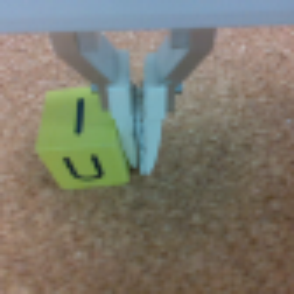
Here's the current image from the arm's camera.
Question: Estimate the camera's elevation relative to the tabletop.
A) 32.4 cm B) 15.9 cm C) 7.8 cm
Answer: B) 15.9 cm

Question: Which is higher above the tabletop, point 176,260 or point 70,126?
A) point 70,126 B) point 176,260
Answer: A) point 70,126

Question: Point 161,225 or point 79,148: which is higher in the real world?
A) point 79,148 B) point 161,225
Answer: A) point 79,148

